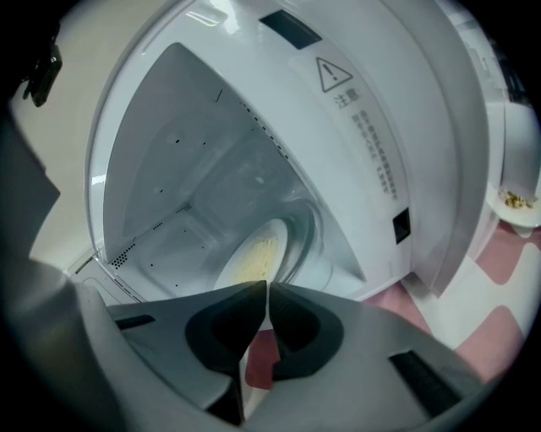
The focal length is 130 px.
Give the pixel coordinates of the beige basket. no beige basket visible
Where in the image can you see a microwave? (x=363, y=126)
